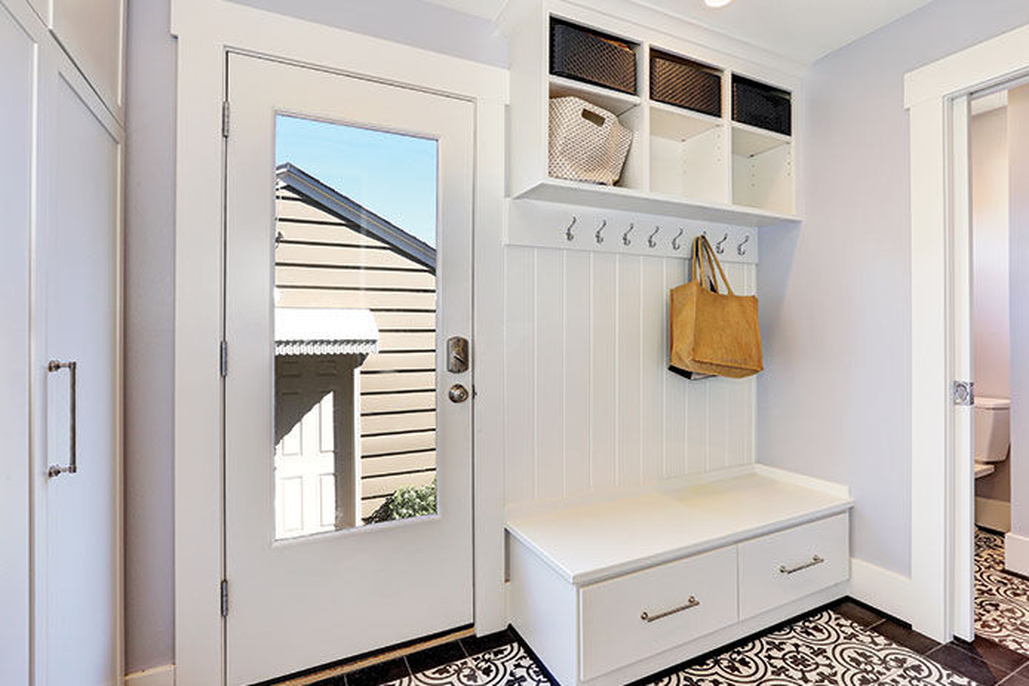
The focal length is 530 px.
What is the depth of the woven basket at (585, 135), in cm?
176.2
